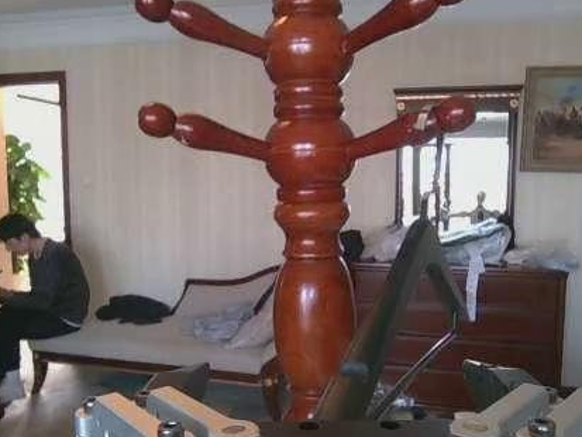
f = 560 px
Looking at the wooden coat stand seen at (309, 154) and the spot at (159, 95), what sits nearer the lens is the wooden coat stand seen at (309, 154).
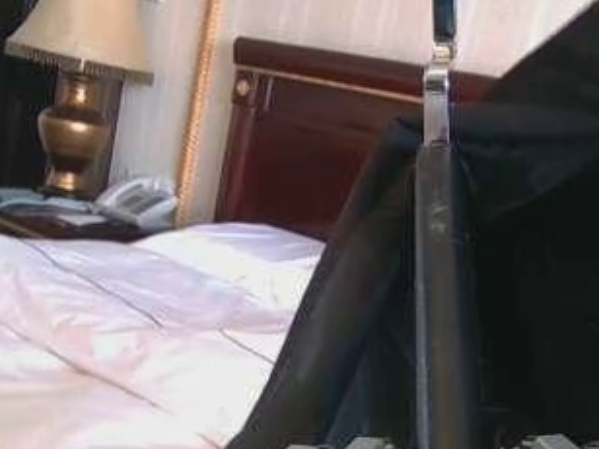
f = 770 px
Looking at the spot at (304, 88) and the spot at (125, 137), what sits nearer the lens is the spot at (304, 88).
